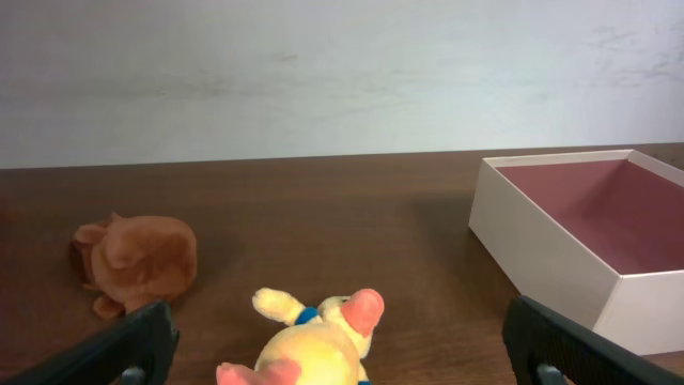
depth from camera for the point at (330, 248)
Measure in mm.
391
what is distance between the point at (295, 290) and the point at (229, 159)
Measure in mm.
334
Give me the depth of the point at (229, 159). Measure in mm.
594
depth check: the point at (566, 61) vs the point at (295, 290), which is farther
point at (566, 61)
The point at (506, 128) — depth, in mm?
623
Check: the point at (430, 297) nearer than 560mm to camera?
Yep
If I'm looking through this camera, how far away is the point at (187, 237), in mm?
313
